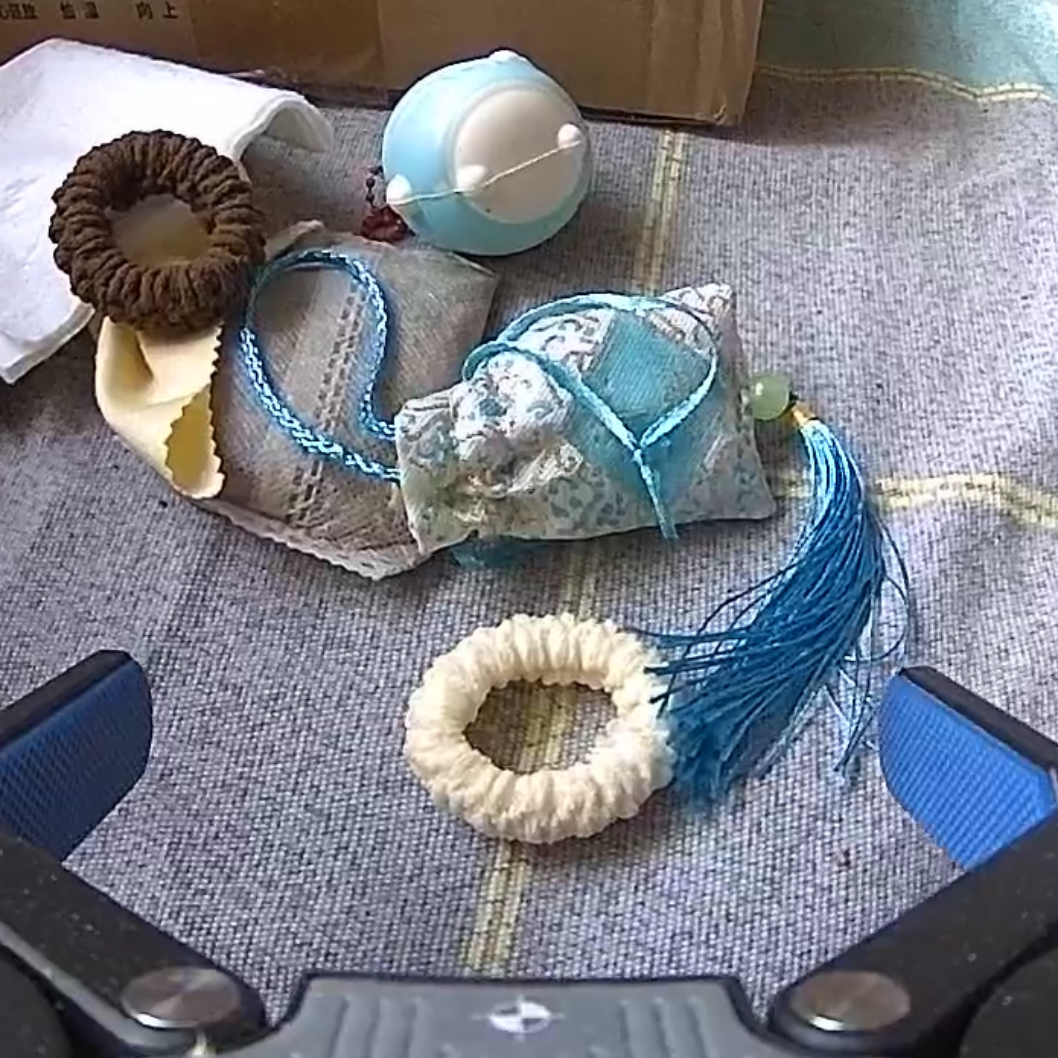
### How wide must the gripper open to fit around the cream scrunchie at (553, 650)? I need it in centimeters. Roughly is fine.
4 centimeters.

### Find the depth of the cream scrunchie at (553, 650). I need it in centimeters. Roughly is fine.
19 centimeters.

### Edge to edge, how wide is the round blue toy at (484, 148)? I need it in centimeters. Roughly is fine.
4 centimeters.

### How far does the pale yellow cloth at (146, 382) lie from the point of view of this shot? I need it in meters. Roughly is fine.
0.22 meters.

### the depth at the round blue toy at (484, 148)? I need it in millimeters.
236 millimeters.

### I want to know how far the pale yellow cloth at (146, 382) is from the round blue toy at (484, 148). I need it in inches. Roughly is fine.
3 inches.

